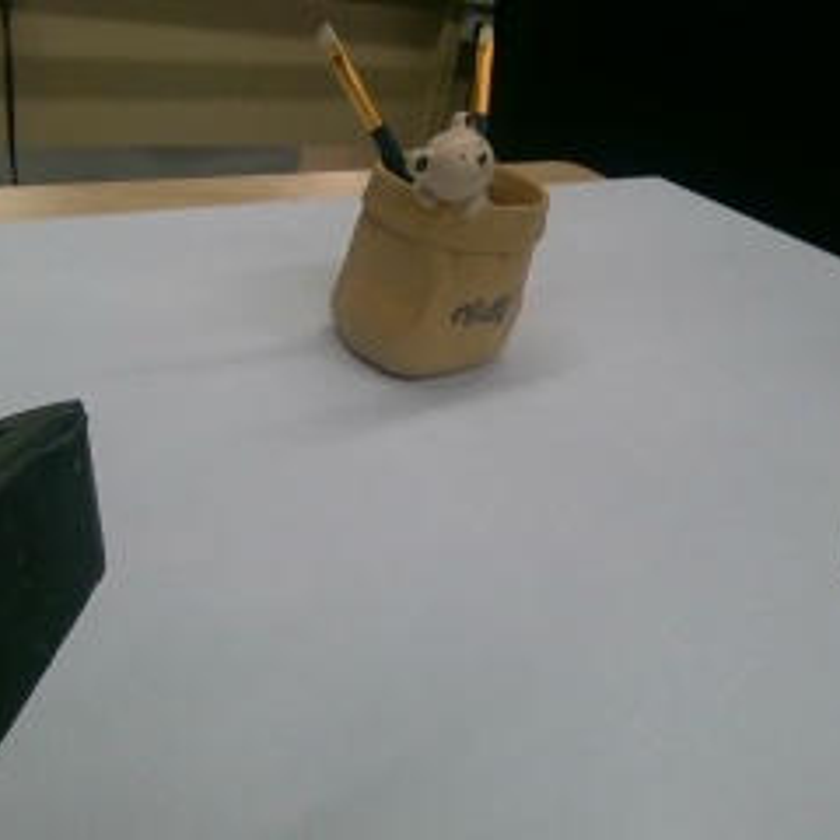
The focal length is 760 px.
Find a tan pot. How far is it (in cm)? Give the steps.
Location: (428, 288)
Edges: (351, 243), (522, 293)
Apparent size = √((522 − 351)² + (293 − 243)²) = 178 px
Physical size ≈ 7.6 cm
Distance from the camera = focal length × physical size ÷ apparent size = 760 × 7.6 ÷ 178 = 32.4 cm
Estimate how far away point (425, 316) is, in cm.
30.7
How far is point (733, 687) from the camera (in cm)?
21.9
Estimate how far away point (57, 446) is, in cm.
8.3
